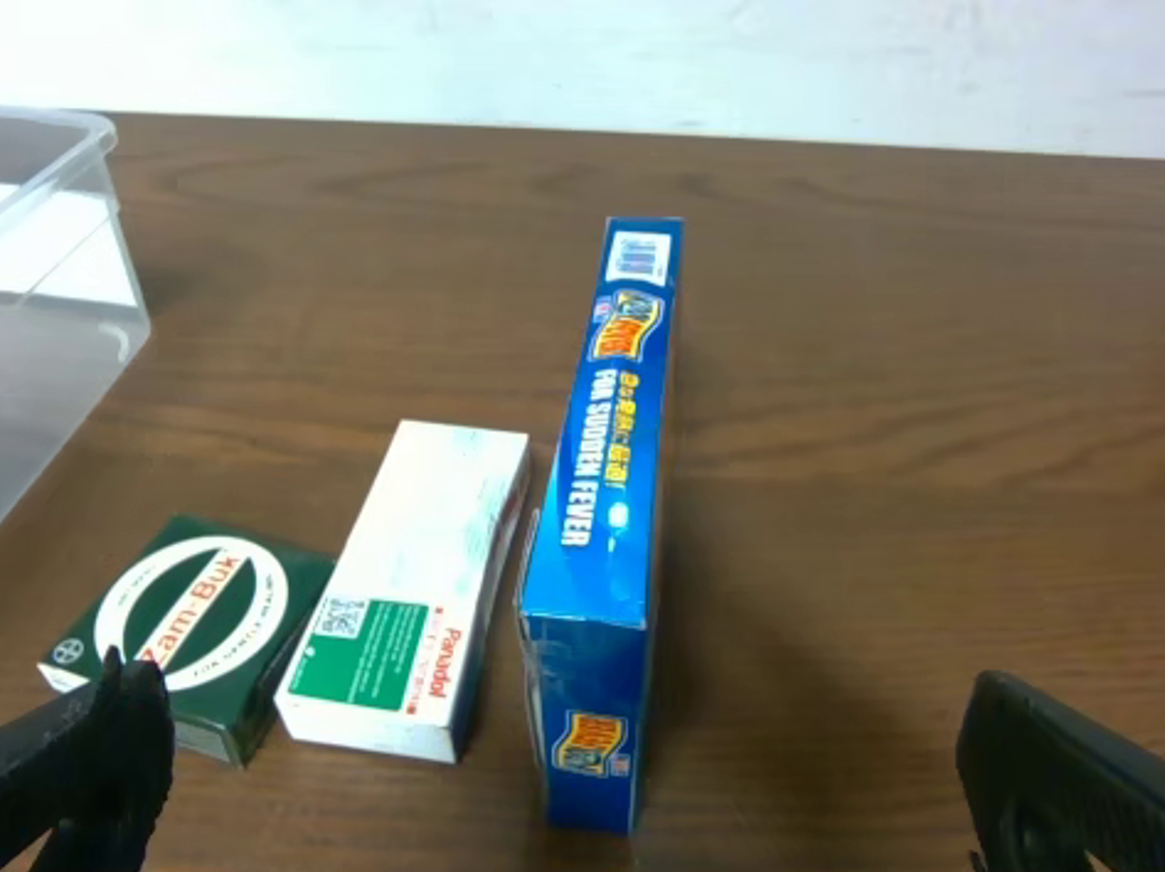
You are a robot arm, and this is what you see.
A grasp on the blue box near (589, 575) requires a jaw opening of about 2.6 centimetres.
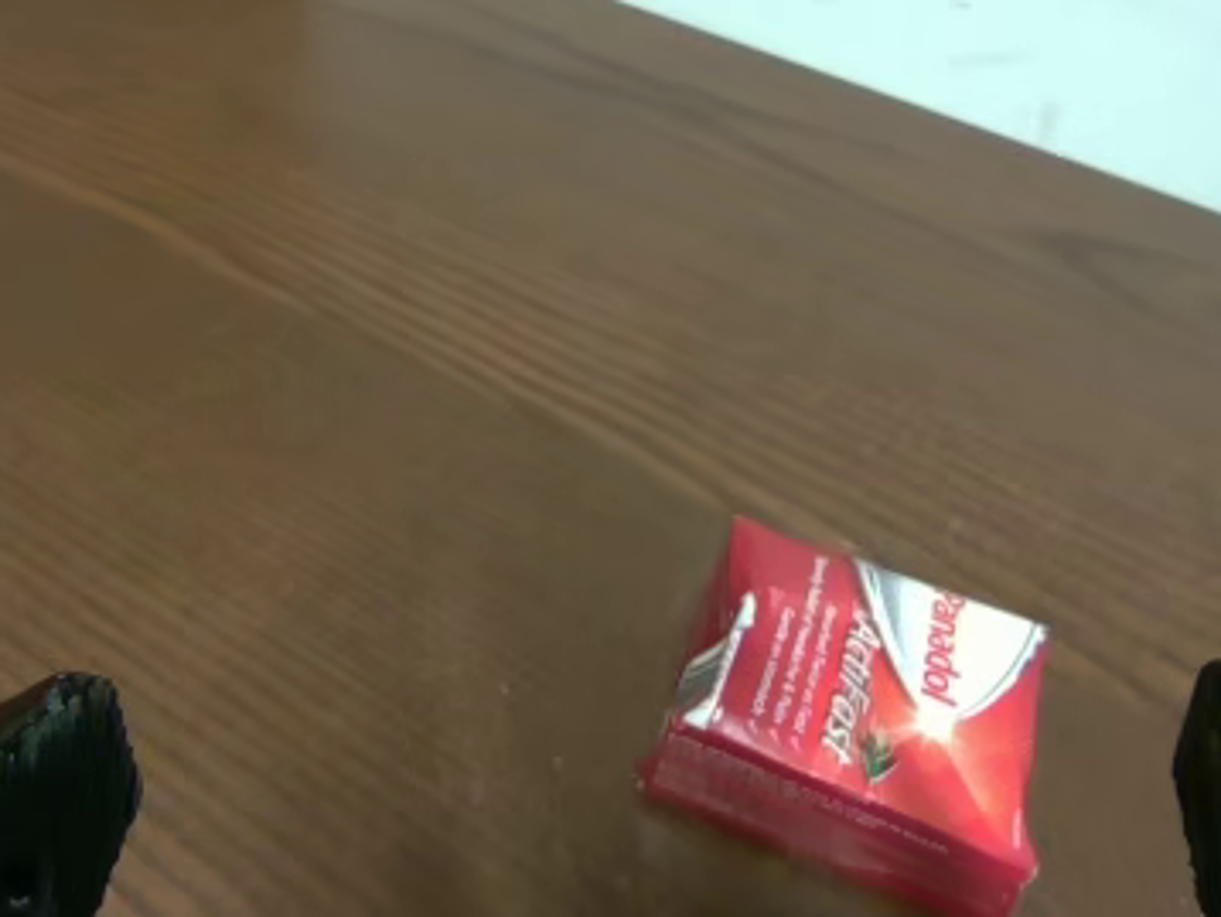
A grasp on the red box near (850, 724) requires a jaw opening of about 7.8 centimetres.
